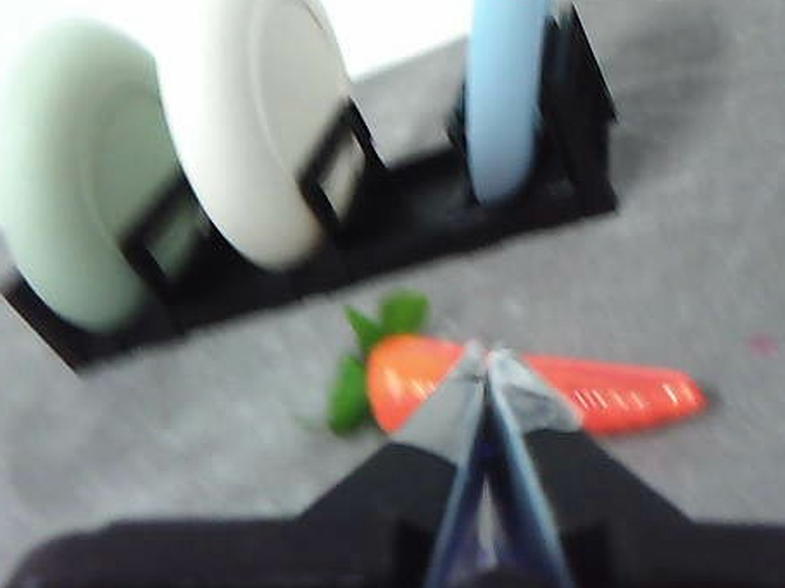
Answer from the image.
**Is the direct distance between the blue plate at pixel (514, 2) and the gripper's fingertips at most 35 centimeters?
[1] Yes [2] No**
[1]

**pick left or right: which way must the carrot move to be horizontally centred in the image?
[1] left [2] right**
[1]

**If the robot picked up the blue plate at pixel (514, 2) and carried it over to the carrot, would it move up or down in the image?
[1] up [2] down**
[2]

